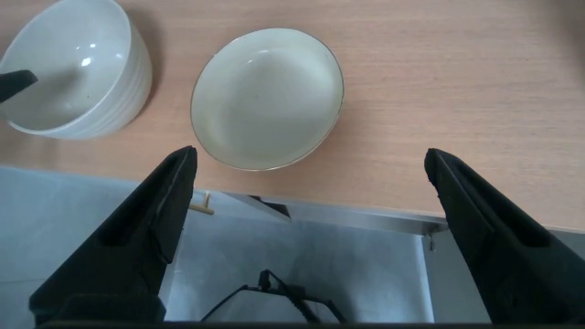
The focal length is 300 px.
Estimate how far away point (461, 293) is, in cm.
47.4
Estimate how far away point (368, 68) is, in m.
0.28
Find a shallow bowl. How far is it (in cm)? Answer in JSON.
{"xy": [266, 99], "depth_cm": 29.1}
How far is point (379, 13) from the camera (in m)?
0.30
